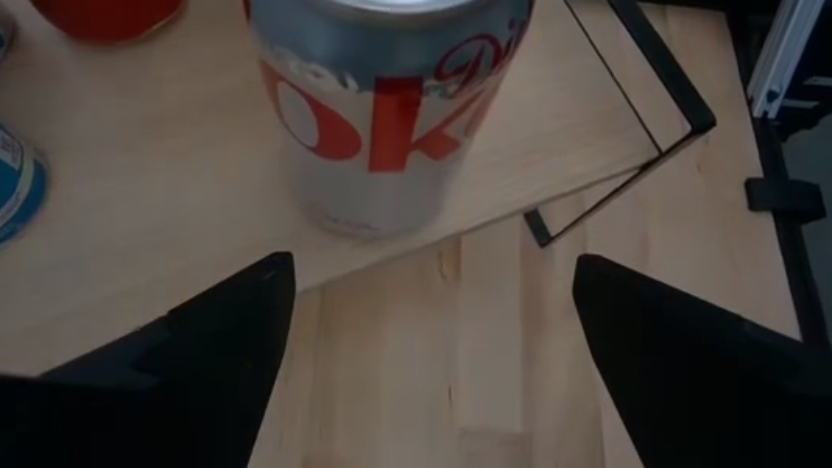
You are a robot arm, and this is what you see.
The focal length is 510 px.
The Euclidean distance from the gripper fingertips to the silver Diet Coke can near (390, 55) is 1.9 inches.
